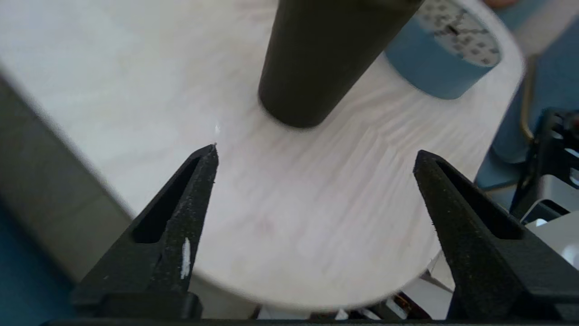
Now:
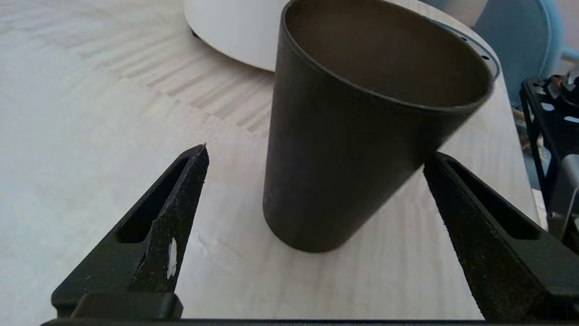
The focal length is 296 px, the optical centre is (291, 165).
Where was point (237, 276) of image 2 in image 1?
[224, 122]
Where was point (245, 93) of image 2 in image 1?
hidden
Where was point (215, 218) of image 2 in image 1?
[223, 85]
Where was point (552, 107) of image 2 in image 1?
[560, 137]
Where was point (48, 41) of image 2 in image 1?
out of view
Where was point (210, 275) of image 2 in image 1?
[206, 114]
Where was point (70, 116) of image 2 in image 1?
out of view
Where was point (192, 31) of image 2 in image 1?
out of view
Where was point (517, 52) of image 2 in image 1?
[563, 87]
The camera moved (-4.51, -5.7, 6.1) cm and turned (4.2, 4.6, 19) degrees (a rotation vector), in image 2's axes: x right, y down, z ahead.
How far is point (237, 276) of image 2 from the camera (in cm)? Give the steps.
Match in image 1: (224, 122)
Lens distortion: small
Without the rotation = (224, 122) rotated by (-4.2, -4.6, -19) degrees = (192, 171)
Disparity in y = 171 - 276 = -105 px
Pixels from centre = 171 - 165 = 6 px
Depth = (focal length * move down - pixels from centre * move ahead) / disparity = (296 * (-5.7) - 6 * 6.1) / (-105) = (-1687.2 - 36.6) / (-105) = -1723.8 / (-105) = 16.4 cm
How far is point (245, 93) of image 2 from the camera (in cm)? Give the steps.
Match in image 1: hidden, so can't triangulate
Estimated depth ~ 27.1 cm
